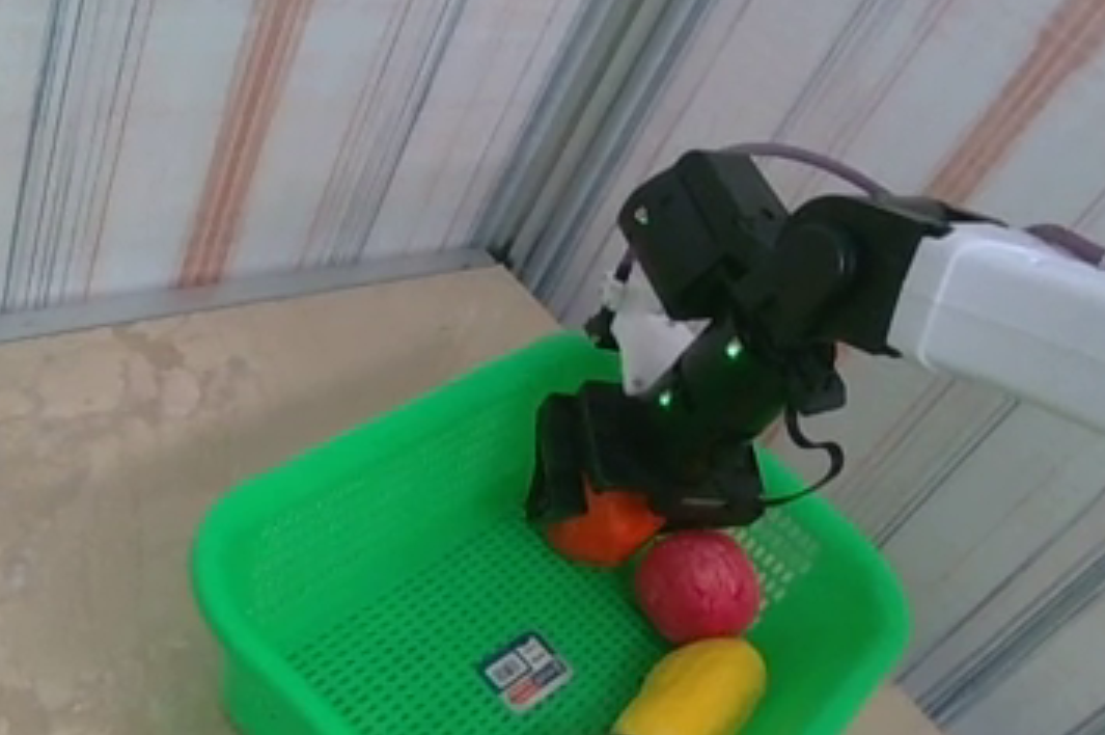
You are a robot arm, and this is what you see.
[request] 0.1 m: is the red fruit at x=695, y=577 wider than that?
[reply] nope
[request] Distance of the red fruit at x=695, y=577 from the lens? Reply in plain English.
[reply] The range from the camera to the red fruit at x=695, y=577 is 0.685 m.
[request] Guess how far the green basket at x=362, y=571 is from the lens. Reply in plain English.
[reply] The distance between the lens and the green basket at x=362, y=571 is 0.646 m.
